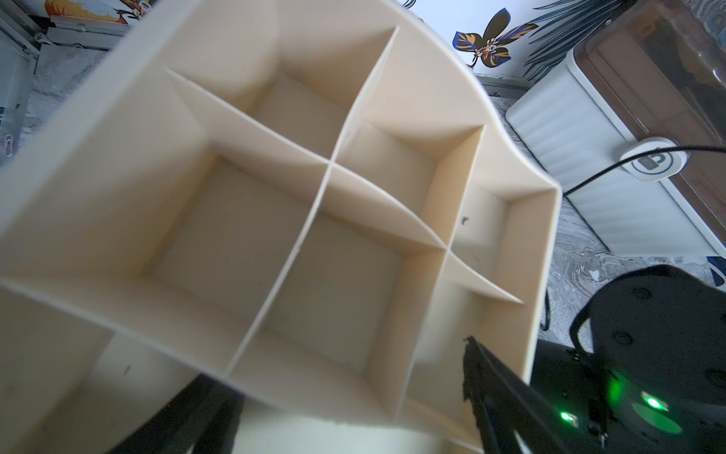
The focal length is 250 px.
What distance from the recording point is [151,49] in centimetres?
8.1

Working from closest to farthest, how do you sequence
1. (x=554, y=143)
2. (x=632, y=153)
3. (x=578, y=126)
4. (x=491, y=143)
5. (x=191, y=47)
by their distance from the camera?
(x=191, y=47) < (x=491, y=143) < (x=632, y=153) < (x=578, y=126) < (x=554, y=143)

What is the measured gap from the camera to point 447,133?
146 mm

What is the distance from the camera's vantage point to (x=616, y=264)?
447 mm

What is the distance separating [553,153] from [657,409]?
38.6 centimetres

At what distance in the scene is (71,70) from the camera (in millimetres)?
315

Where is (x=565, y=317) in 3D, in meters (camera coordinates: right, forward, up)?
(0.331, 0.402, -0.153)

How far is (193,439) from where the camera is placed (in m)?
0.068

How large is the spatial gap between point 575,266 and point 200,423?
545 millimetres

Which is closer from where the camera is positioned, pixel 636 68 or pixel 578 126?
pixel 636 68

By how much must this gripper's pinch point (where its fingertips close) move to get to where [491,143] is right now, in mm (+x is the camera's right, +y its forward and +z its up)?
(74, 45, 88)

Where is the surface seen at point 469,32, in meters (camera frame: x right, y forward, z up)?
(0.182, 0.411, 0.276)

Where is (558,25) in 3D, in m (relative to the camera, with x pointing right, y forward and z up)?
(0.321, 0.404, 0.283)

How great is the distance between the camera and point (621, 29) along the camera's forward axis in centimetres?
29.5

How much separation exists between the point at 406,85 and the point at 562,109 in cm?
37.8

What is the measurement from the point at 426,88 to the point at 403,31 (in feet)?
0.091

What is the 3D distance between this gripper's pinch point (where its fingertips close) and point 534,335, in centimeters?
11.4

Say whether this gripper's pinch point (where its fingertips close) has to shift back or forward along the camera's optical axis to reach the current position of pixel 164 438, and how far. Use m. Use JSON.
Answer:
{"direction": "back", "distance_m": 0.036}

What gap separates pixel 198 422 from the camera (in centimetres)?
6.9

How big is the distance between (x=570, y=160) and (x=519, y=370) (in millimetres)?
398

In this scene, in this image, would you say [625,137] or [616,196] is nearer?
[625,137]

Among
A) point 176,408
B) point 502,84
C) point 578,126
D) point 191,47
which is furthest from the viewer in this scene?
point 502,84

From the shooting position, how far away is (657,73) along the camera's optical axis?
0.955 ft

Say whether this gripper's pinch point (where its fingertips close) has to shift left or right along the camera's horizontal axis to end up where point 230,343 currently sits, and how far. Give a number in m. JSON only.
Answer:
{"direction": "left", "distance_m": 0.052}

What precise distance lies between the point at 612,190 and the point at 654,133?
93 millimetres

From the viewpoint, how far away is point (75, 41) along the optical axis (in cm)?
32.8

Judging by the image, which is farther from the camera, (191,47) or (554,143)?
(554,143)
